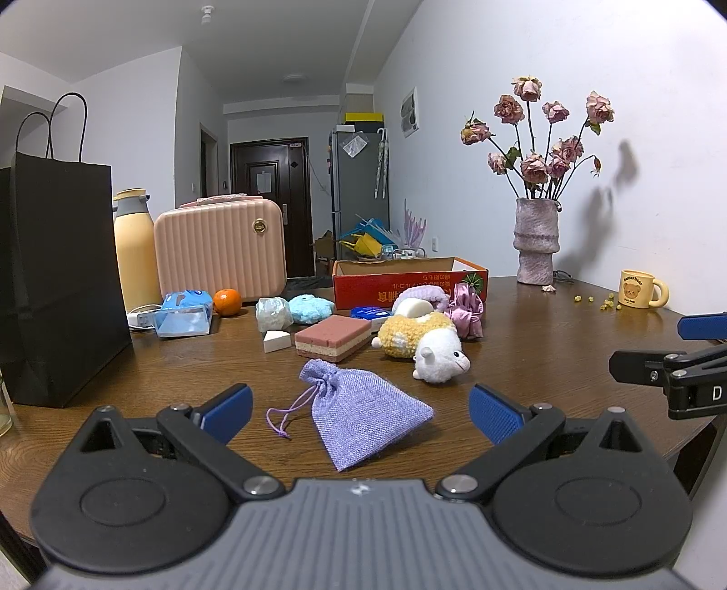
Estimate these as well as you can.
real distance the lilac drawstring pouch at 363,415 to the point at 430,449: 6.6 cm
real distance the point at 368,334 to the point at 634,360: 39.2 cm
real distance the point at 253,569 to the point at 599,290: 99.8 cm
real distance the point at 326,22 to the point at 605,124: 266.8 cm
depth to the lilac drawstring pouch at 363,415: 27.3 cm
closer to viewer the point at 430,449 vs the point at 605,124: the point at 430,449
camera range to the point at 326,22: 221.0 cm
